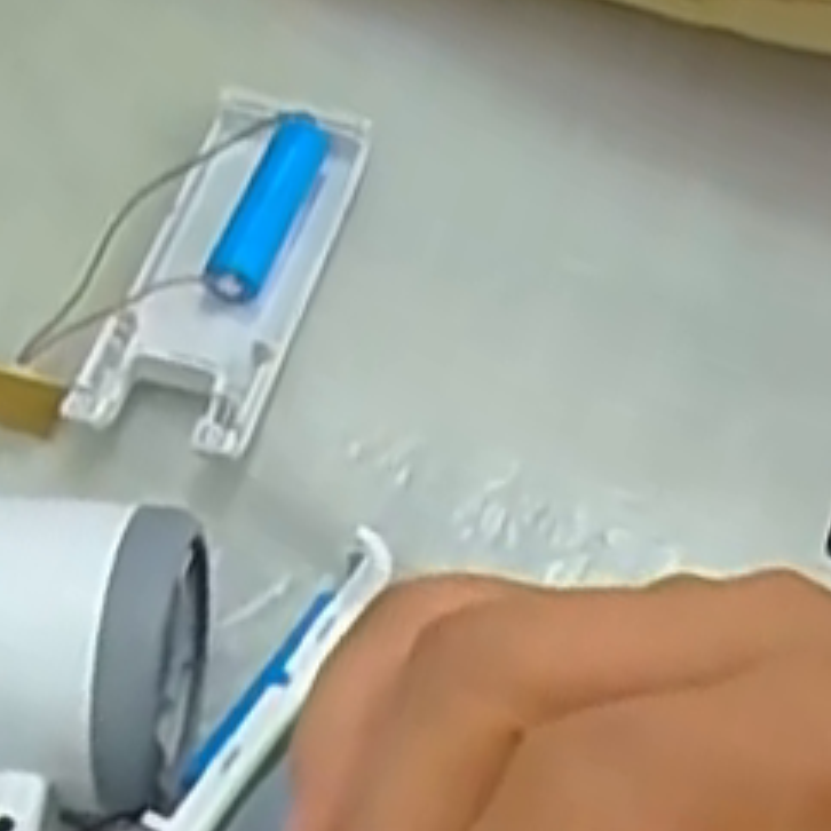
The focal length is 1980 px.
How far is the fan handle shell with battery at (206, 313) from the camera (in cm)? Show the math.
Opposite edges: (243, 93), (102, 431)
Physical span: about 8.5 cm
Span in the image = sqrt((243 - 102)^2 + (431 - 93)^2) = 366 px
Depth = focal length * physical span / span in the image = 1980 * 8.5 / 366 = 46.0 cm
